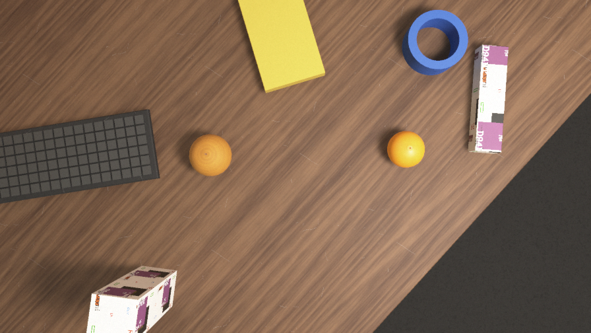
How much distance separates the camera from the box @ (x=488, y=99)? 0.810 m
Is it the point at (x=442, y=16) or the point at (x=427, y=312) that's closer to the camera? the point at (x=442, y=16)
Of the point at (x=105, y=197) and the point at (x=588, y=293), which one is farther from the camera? the point at (x=588, y=293)
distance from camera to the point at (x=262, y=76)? 0.825 m
